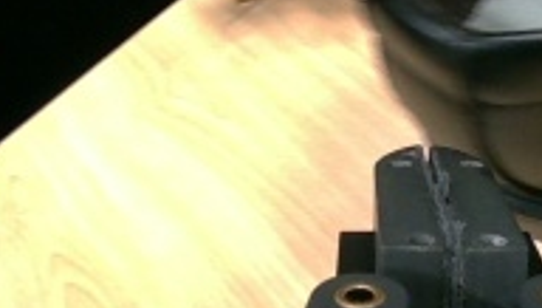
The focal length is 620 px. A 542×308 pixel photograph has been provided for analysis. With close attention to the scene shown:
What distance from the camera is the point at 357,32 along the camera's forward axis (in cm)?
39.4

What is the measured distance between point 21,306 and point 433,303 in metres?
0.354

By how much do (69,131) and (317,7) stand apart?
0.200m

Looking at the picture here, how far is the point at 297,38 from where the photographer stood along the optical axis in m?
0.417

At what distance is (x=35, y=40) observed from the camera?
2.863 ft

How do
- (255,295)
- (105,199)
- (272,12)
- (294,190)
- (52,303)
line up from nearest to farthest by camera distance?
(255,295)
(294,190)
(52,303)
(105,199)
(272,12)

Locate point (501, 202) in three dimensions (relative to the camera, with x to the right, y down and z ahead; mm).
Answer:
(34, 7, 87)

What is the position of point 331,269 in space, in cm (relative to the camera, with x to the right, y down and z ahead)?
(3.0, 5.6, 29.7)

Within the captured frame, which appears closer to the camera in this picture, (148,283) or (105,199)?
(148,283)

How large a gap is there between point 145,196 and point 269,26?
14.5 cm

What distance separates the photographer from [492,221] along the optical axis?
82 millimetres

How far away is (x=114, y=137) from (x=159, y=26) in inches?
4.28

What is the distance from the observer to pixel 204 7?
494mm

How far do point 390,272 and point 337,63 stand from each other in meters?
0.314

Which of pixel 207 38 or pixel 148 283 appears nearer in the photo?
pixel 148 283

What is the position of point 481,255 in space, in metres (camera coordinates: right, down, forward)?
(0.027, 0.013, 0.076)

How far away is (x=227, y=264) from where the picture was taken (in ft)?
1.085

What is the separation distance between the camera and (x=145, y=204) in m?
0.387

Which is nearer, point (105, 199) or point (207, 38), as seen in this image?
point (105, 199)

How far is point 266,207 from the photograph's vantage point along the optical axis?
1.119 ft

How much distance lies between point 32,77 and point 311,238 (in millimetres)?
689

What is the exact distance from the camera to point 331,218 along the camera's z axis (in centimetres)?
31.5

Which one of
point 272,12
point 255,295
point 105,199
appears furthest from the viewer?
point 272,12
